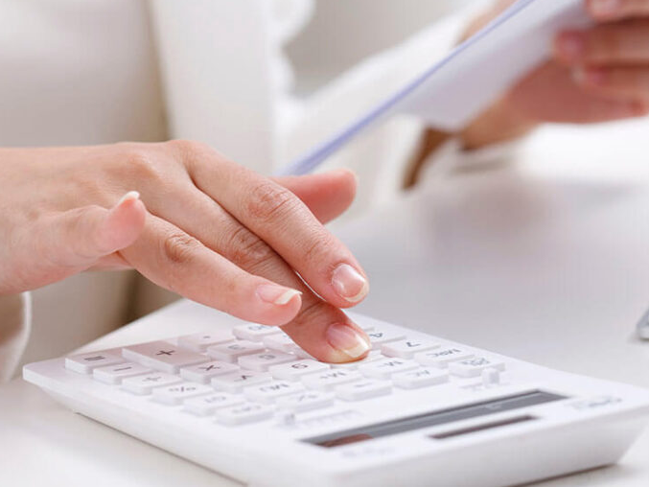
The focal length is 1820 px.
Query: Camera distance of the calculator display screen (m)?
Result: 0.474
